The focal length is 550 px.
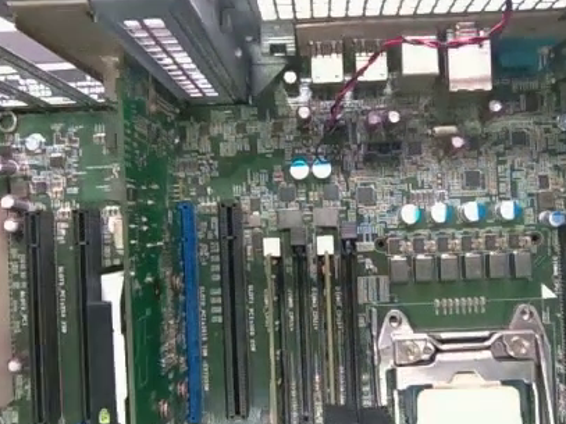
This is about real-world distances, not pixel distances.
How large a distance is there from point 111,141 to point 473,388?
0.610 ft

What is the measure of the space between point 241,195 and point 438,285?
0.304 ft

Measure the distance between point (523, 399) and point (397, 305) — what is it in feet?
0.218

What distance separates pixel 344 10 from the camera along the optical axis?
7.66 inches

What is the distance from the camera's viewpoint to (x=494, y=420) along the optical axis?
221 mm

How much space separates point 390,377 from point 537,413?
0.063 meters

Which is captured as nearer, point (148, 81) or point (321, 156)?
point (148, 81)

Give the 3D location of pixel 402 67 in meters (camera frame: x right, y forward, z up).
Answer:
(0.046, 0.209, 0.055)

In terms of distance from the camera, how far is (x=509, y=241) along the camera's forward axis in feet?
0.750

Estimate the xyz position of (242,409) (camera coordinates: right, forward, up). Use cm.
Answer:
(-1.7, 23.0, -8.2)

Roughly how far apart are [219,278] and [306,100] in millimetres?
85

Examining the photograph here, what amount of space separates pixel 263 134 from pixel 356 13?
0.067m

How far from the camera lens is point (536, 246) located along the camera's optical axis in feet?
0.749

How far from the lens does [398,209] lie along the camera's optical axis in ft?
0.766

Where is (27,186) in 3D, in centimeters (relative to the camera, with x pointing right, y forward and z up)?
(-11.0, 24.5, 1.1)

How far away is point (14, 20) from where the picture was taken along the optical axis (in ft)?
0.467

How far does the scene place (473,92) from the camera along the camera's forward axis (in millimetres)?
210

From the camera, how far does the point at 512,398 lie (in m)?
0.220

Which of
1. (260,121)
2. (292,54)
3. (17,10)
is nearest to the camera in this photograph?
(17,10)

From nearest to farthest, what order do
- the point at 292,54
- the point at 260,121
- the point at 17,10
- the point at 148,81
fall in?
the point at 17,10
the point at 148,81
the point at 292,54
the point at 260,121

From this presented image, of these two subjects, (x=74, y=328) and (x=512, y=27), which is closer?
(x=512, y=27)

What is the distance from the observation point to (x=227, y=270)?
23.4 cm
